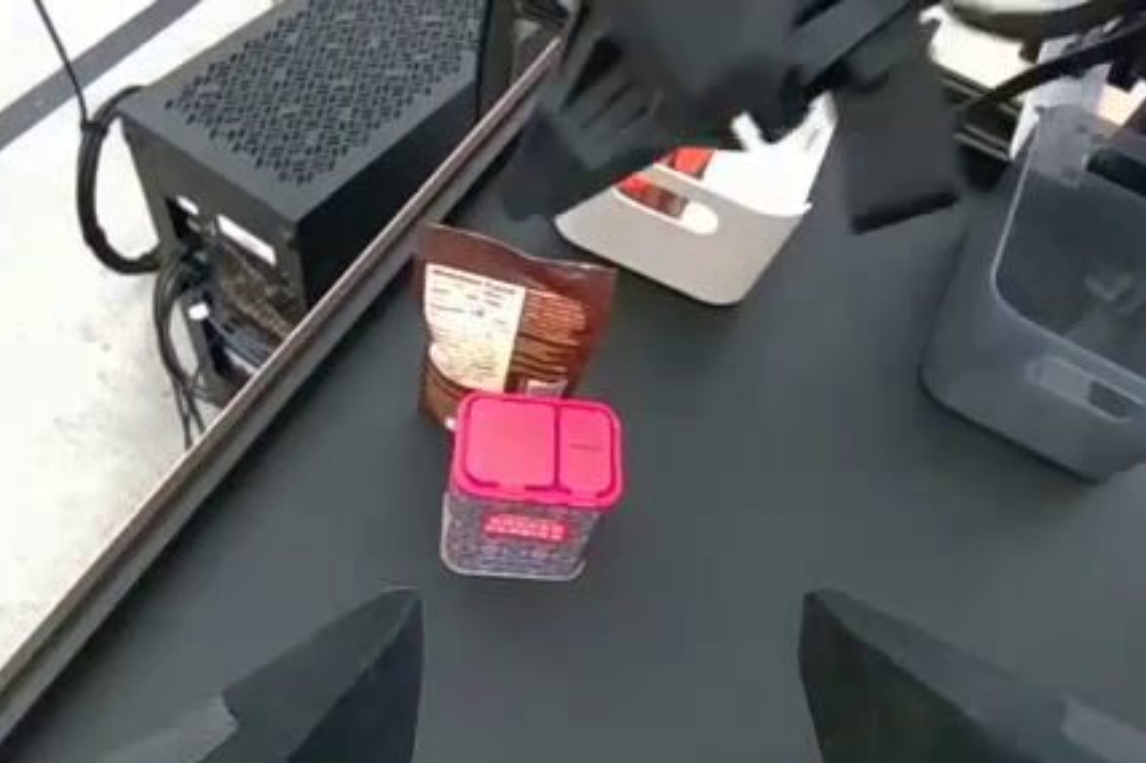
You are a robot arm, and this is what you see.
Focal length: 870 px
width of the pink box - 6.5 cm.
